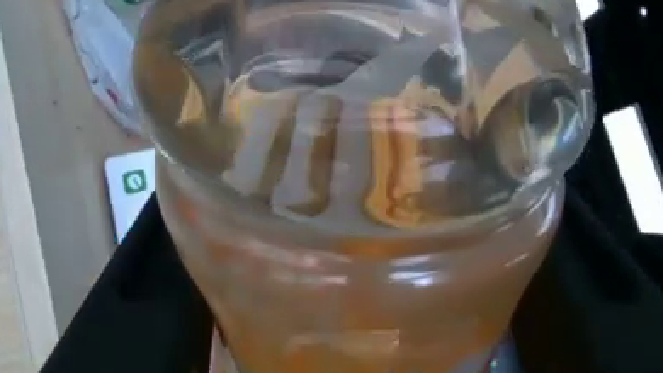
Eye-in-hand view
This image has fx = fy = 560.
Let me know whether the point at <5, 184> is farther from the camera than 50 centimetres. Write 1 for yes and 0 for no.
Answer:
0
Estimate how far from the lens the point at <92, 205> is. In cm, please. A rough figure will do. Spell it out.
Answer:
forty centimetres
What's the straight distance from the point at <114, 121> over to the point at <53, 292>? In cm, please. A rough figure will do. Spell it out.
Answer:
nineteen centimetres
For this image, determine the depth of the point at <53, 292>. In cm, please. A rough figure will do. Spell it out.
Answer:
thirty-three centimetres
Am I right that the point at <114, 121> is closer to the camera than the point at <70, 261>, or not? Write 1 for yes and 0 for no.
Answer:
0
